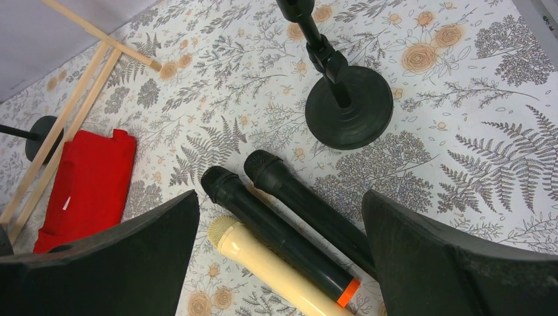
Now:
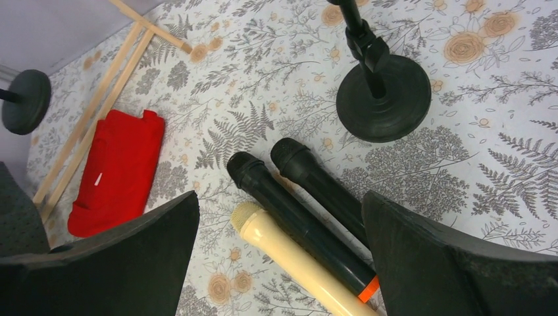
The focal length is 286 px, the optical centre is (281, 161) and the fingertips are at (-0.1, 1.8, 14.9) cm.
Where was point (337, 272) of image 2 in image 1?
[315, 279]
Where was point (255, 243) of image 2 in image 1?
[233, 256]
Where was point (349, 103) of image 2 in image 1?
[317, 113]
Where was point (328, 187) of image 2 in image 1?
[302, 196]
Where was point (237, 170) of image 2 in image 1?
[212, 185]
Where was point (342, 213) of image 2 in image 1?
[317, 221]
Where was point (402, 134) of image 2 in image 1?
[369, 141]
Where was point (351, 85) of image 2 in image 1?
[318, 96]
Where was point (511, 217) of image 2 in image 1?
[472, 213]
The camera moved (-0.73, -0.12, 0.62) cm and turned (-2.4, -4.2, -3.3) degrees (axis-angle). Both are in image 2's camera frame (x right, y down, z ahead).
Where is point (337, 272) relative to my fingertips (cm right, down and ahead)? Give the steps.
In image 1: (315, 279)
Lens distortion: small
Corrected for the turn = (315, 279) rotated by (2.4, 4.2, 3.3) degrees = (329, 269)
Parallax in x = 329 − 337 = -8 px, too small to triangulate
Estimated depth ≈ 31.1 cm
Right of the camera = (x − centre x) × depth ÷ focal length = (337 − 281) × 31.1 ÷ 286 = 6.1 cm
Down from the camera = (y − centre y) × depth ÷ focal length = (272 − 161) × 31.1 ÷ 286 = 12.1 cm
Offset = (right, down, depth) − fingertips = (6.1, 12.1, 31.1) − (-0.1, 1.8, 14.9) = (6.2, 10.3, 16.2) cm
Would closing now pinch that exact spot? no
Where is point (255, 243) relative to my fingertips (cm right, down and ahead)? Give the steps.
In image 1: (233, 256)
Lens distortion: small
Corrected for the turn = (233, 256) rotated by (2.4, 4.2, 3.3) degrees = (250, 240)
Parallax in x = 250 − 255 = -5 px, too small to triangulate
Estimated depth ≈ 35.2 cm
Right of the camera = (x − centre x) × depth ÷ focal length = (255 − 281) × 35.2 ÷ 286 = -3.2 cm
Down from the camera = (y − centre y) × depth ÷ focal length = (243 − 161) × 35.2 ÷ 286 = 10.1 cm
Offset = (right, down, depth) − fingertips = (-3.2, 10.1, 35.2) − (-0.1, 1.8, 14.9) = (-3.1, 8.3, 20.3) cm
Would closing now pinch that exact spot? no
